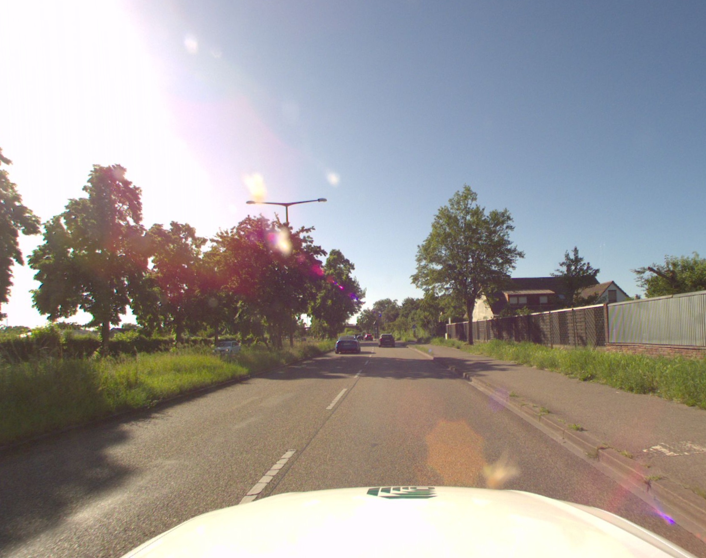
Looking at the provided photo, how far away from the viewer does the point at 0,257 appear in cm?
2099

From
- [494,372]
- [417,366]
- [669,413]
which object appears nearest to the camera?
[669,413]

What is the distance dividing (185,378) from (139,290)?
85.0 ft

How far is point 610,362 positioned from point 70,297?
105 ft

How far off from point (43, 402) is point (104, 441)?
65.2 inches

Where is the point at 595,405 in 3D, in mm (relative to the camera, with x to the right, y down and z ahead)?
(4280, 2166, 6682)

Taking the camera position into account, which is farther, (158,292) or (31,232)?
(158,292)

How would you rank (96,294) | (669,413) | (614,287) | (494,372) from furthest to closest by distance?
(614,287) → (96,294) → (494,372) → (669,413)

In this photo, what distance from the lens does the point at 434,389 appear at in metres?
10.6

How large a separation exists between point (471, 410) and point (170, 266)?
139 feet

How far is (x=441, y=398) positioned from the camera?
30.1 ft

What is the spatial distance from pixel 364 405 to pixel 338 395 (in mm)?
1665

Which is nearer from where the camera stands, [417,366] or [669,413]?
[669,413]

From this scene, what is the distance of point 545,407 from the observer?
22.4 feet

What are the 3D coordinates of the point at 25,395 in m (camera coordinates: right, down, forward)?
(-5.46, 1.98, 7.44)

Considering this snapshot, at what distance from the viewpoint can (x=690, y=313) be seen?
449 inches

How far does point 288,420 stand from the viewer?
7.34m

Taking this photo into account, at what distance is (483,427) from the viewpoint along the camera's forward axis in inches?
246

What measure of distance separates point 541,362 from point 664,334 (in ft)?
13.6

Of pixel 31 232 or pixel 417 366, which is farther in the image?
pixel 31 232

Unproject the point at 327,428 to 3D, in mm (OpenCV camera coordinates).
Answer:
(-391, 2416, 6642)

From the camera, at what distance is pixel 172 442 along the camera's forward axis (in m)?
6.19

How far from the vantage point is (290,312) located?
94.9 feet
